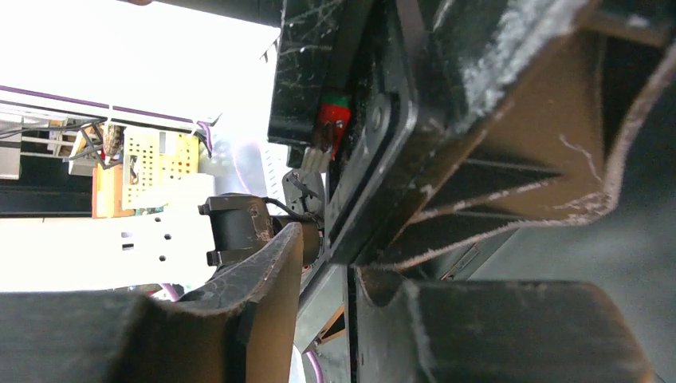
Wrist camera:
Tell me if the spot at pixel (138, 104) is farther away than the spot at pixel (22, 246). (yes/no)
yes
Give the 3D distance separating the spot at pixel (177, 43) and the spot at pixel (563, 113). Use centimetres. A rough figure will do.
about 53cm
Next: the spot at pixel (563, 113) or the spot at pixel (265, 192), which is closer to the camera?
the spot at pixel (563, 113)
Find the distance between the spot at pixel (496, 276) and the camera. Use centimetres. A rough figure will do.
about 27cm
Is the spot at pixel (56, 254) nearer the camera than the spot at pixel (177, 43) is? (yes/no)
yes
